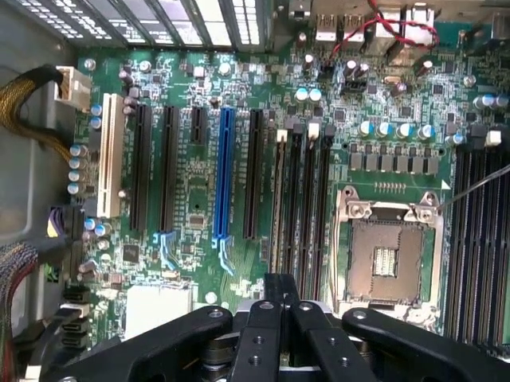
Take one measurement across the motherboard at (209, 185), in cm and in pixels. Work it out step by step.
Real size: about 27.3 cm
Edges: (68, 190), (455, 177)
Size in the image = sqrt((455 - 68)^2 + (190 - 177)^2) = 387 px
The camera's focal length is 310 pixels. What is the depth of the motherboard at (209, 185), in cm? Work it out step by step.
Distance = focal length * real size / size in the image = 310 * 27.3 / 387 = 21.9 cm
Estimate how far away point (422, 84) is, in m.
0.22
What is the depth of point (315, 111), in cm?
22.1
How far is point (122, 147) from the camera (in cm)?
22.7
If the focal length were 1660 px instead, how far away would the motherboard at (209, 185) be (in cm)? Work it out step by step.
Distance = focal length * real size / size in the image = 1660 * 27.3 / 387 = 117.1 cm
